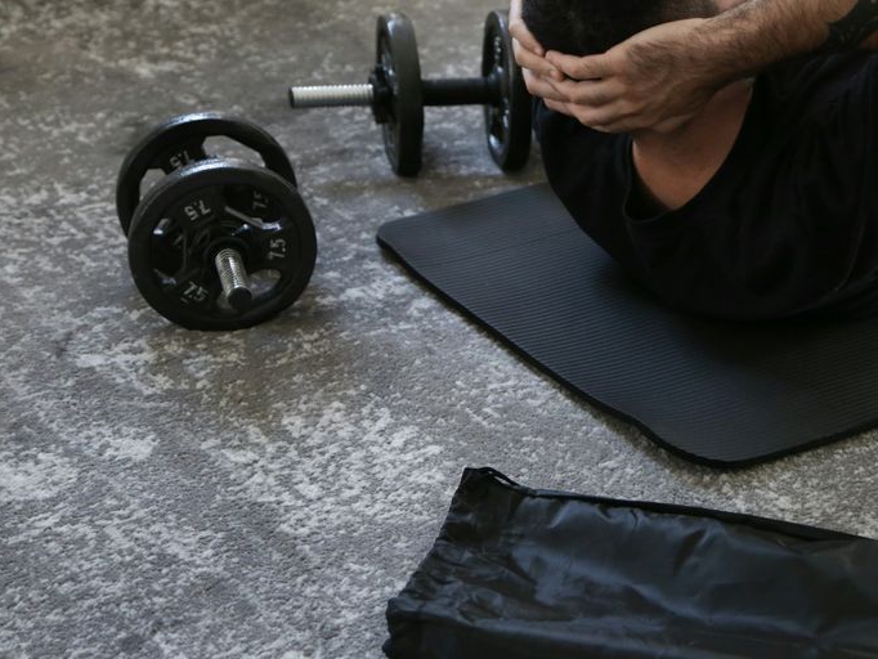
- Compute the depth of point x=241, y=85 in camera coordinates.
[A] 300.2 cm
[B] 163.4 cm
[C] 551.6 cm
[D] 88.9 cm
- [A]
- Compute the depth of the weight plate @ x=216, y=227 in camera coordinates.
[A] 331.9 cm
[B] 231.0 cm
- [B]
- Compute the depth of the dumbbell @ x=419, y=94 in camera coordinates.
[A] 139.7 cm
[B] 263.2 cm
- [B]
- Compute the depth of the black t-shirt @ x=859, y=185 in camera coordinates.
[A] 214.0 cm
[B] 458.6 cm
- [A]
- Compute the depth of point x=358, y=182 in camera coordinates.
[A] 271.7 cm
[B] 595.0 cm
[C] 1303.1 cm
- [A]
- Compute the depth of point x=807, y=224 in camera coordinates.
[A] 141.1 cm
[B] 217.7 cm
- [B]
